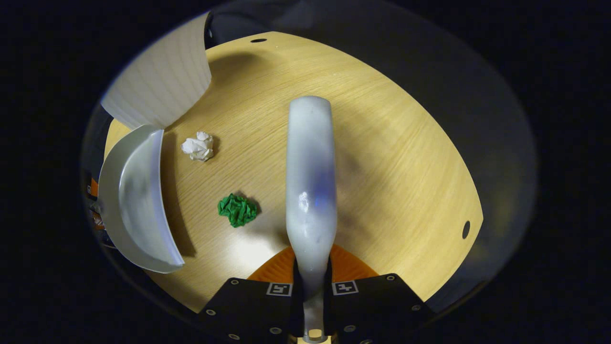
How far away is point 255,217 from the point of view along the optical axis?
0.16 metres

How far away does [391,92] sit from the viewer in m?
0.22

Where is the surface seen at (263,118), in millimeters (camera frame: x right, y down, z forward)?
(-56, -84, 181)

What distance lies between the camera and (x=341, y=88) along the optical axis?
203mm

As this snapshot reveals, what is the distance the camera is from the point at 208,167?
0.17 metres

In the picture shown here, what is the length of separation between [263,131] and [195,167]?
4.24 inches

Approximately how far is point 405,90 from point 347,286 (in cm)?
36.8

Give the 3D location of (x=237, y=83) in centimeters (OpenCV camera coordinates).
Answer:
(-11.7, -17.8, 19.6)

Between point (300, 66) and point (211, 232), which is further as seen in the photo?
point (300, 66)

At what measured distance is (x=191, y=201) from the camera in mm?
156

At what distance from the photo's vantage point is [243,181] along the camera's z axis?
0.16 m

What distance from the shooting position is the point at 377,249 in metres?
0.16

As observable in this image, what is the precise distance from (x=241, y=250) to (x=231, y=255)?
0.02 meters

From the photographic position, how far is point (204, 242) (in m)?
0.14

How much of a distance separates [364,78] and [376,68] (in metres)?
0.07

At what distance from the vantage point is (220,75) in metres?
0.20

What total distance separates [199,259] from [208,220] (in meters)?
0.07

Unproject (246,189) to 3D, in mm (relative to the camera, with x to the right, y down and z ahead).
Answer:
(-67, 18, 163)

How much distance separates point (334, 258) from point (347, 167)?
0.12 metres
